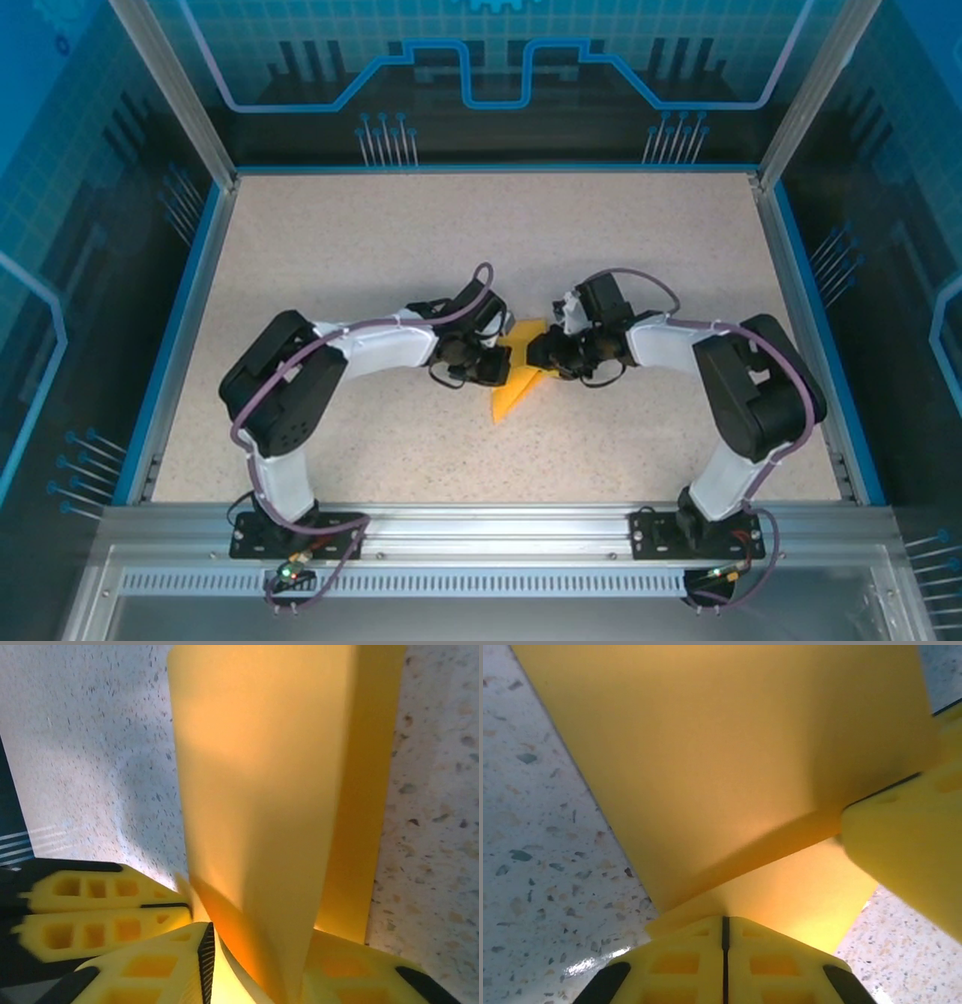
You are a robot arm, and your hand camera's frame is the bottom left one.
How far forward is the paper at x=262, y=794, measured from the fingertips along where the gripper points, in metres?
0.023 m
